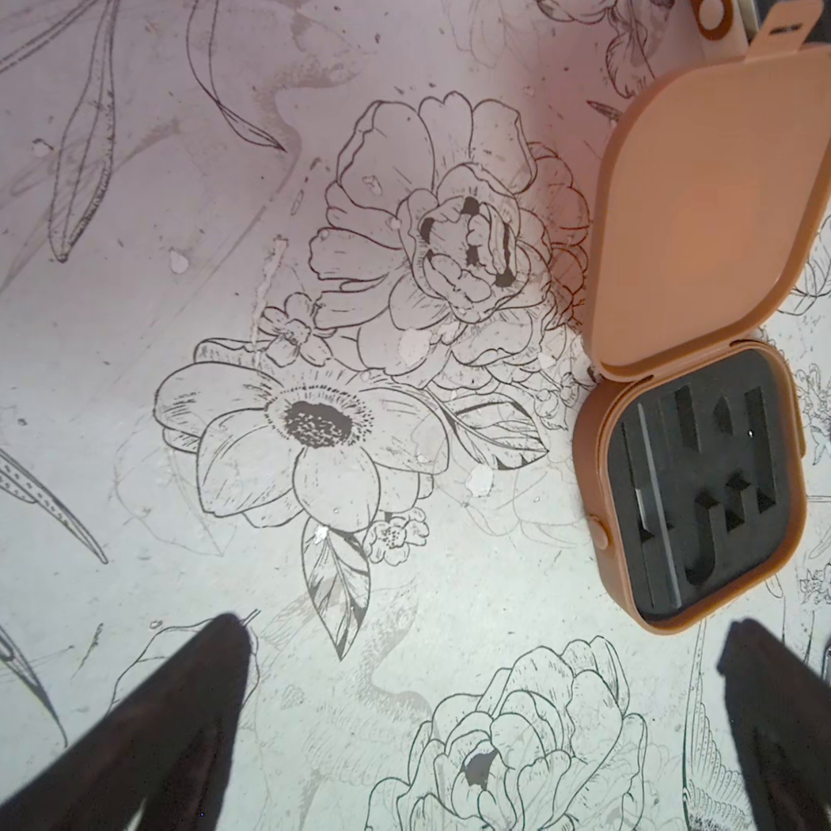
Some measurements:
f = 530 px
The case located at 729,146 — how much sideways and how much up or down to line up?
Right 8.2 cm and up 6.4 cm.
How far away along the pointing direction is the case located at 729,146 from the gripper fingertips?
About 12.9 cm.
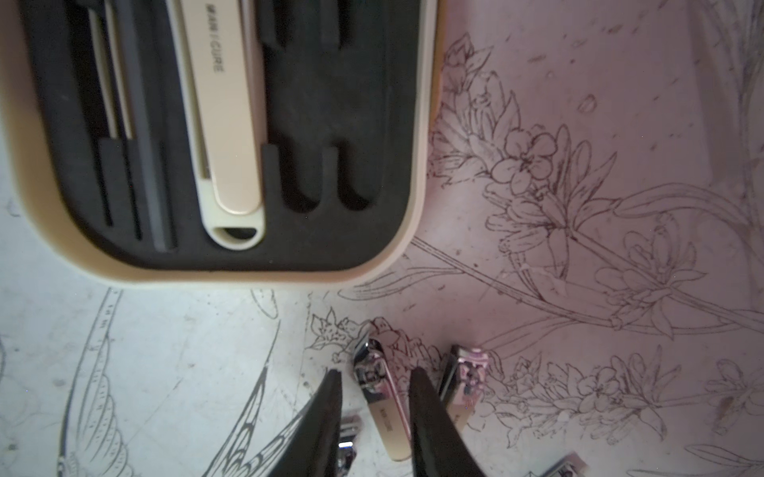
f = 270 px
How far away along the pointing direction is the small metal clipper located at 462,384 from the gripper fingertips?
About 0.6 cm.
